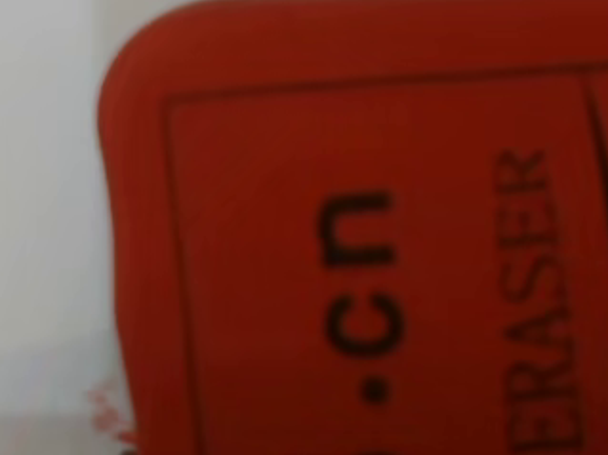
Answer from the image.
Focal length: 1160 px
the eraser @ (452, 324) depth value	0.092 m.
the spot at (86, 242) distance from lens	0.125 m.
the spot at (21, 19) depth	0.119 m.
est. distance the eraser @ (452, 324) to the spot at (605, 292)	0.013 m.
estimated depth of the spot at (366, 301)	0.092 m.
depth at the spot at (605, 292)	0.091 m.
